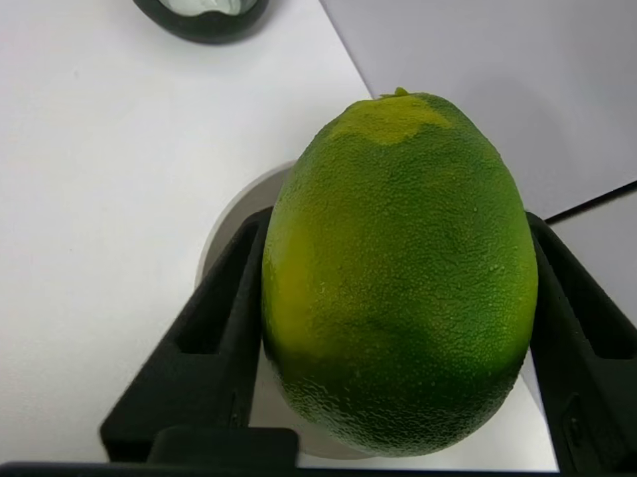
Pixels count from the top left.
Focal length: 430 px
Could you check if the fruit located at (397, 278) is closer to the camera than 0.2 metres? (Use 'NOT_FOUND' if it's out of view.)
Yes
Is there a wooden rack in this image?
No
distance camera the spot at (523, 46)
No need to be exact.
0.18 metres
